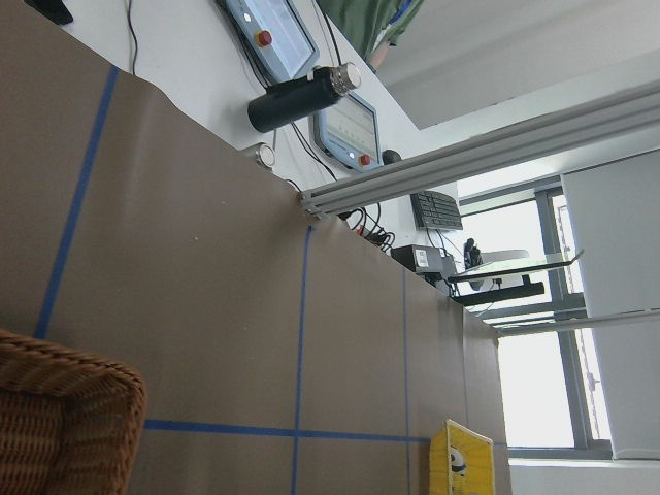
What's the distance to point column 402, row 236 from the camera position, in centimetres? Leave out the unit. 144.7
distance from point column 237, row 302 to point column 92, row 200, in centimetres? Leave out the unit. 23.4
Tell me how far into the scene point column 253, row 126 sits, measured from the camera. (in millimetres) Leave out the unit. 933
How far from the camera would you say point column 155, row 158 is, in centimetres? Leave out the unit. 58.5
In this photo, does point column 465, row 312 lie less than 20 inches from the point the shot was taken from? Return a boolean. false
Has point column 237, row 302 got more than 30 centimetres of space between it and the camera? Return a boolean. true
